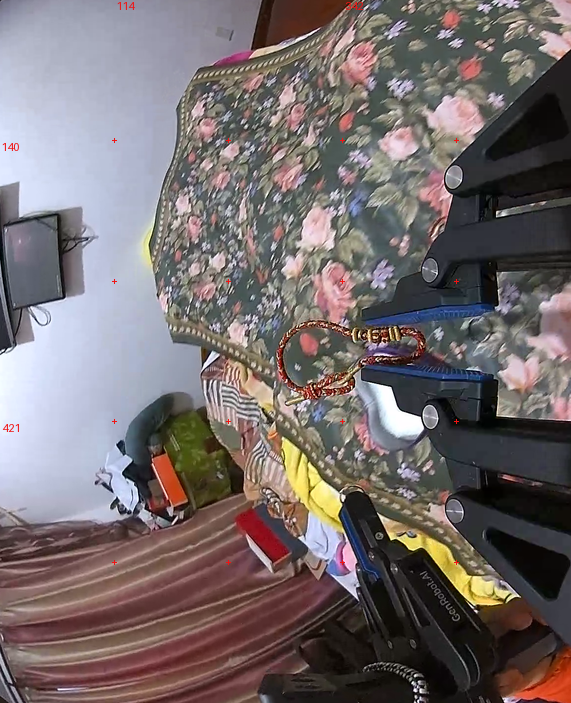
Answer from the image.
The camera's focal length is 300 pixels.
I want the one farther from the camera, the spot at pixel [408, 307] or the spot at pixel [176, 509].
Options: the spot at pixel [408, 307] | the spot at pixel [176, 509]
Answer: the spot at pixel [176, 509]
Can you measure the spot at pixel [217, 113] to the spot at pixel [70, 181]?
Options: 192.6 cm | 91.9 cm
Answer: 91.9 cm
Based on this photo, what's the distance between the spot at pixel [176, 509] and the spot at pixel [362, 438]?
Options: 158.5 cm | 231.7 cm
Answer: 158.5 cm
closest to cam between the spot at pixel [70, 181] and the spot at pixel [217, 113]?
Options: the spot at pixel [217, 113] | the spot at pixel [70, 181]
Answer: the spot at pixel [217, 113]
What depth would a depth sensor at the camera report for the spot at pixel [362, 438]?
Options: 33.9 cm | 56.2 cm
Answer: 33.9 cm
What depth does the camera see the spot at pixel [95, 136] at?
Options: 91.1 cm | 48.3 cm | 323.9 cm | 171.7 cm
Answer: 91.1 cm
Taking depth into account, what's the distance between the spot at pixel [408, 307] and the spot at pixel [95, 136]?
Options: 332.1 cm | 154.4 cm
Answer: 154.4 cm
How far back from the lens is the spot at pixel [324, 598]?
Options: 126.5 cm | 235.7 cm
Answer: 126.5 cm
